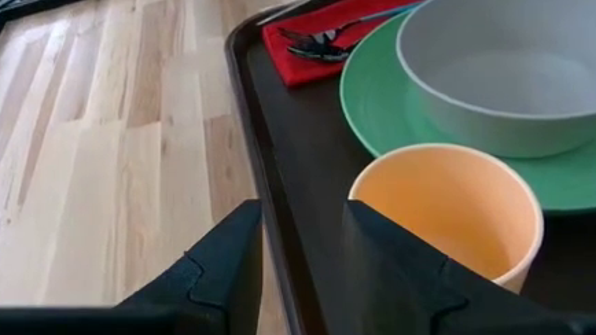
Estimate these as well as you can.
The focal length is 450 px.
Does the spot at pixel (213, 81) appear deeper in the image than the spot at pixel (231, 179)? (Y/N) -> Y
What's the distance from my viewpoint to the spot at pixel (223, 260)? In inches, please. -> 3 inches
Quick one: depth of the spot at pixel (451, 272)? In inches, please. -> 3 inches
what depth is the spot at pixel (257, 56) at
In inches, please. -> 19 inches
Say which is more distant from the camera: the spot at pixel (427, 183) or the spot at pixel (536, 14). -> The spot at pixel (536, 14)
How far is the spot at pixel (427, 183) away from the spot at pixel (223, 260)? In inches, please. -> 8 inches
